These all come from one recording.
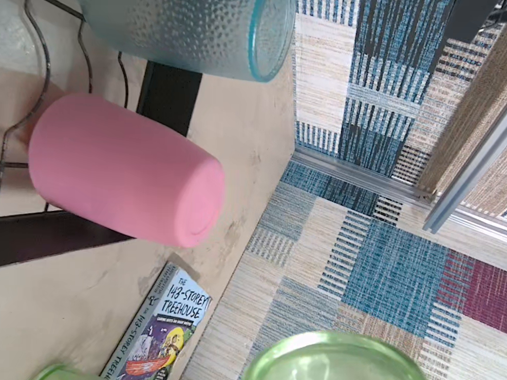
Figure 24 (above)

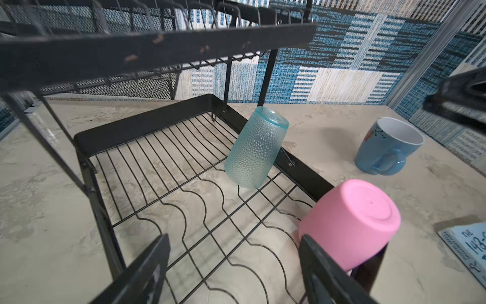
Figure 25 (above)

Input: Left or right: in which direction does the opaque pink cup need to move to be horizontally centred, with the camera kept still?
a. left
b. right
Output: a.
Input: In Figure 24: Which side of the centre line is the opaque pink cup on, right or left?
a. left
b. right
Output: a.
